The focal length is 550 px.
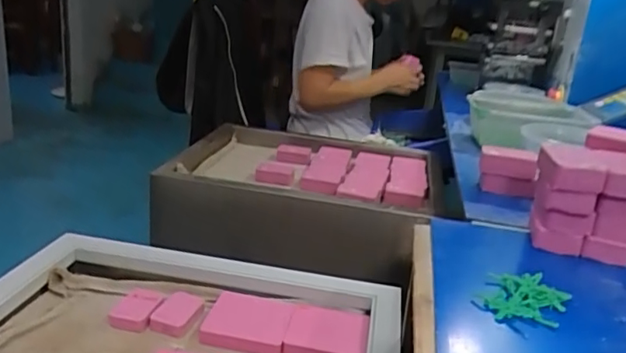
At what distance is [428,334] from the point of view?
1.292 ft

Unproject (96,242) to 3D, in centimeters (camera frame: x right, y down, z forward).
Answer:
(-30.9, 9.4, 78.5)

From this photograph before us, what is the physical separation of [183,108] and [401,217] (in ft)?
2.370

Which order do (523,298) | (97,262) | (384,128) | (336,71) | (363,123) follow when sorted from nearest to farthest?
(523,298) < (97,262) < (336,71) < (363,123) < (384,128)

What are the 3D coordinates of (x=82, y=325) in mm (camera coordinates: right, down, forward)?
(-285, 184, 679)

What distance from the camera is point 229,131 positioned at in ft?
4.082

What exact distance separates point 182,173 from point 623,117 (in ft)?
2.611

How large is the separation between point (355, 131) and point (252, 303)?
724 mm

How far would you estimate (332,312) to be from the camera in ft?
2.365

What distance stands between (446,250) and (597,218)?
0.147 metres

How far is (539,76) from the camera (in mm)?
1367

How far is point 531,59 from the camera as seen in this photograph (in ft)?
4.246

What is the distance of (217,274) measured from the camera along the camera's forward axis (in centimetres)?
77.1

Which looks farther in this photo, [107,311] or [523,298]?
[107,311]

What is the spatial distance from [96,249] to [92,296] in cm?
7.1

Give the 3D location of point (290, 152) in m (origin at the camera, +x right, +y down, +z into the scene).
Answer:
(-0.047, -0.050, 1.163)

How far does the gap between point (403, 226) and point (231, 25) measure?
0.666 m

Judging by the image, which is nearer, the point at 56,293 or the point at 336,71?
the point at 56,293

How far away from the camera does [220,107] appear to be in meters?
1.311

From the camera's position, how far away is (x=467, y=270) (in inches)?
19.56

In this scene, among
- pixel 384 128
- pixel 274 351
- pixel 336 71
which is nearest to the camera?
pixel 274 351

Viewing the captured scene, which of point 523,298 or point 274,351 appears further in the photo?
point 274,351

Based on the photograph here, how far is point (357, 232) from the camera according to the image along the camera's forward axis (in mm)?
885
